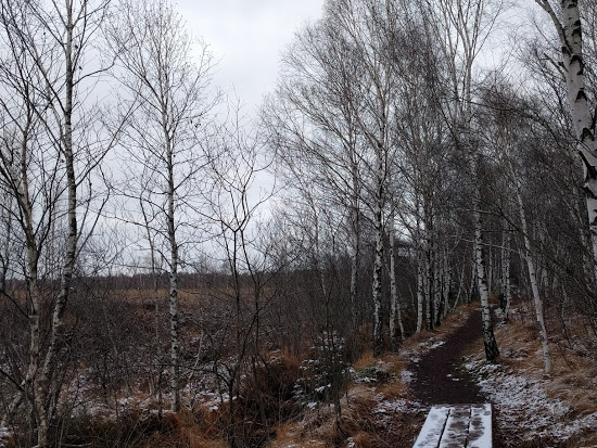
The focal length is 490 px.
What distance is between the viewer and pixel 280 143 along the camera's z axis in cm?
1354

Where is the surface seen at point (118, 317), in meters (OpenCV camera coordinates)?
(-4.52, 2.37, 12.86)

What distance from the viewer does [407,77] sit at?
1335cm

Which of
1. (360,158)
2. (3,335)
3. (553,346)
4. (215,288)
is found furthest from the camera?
(360,158)

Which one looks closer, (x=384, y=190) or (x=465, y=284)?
(x=384, y=190)

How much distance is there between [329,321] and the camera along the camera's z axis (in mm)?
7218

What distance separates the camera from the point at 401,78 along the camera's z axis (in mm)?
13656

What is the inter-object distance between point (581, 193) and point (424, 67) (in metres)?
6.93

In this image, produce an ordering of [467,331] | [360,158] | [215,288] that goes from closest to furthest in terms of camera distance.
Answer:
[215,288], [360,158], [467,331]

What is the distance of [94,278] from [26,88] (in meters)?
5.18

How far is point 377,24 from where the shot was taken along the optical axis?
532 inches

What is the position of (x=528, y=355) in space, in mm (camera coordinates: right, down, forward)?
(5196, 2971, 10829)

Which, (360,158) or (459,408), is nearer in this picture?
(459,408)

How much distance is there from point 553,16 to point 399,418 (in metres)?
5.79

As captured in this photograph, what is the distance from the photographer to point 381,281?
13.0 metres

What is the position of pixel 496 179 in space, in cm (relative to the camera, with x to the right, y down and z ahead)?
(459, -103, 1114)

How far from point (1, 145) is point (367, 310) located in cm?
1677

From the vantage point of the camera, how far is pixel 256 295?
6.38m

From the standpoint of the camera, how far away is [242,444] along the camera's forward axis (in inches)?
246

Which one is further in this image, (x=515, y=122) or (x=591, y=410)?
(x=515, y=122)

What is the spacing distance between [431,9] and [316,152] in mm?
4785

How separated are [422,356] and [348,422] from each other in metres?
6.91

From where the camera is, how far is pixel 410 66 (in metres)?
13.1
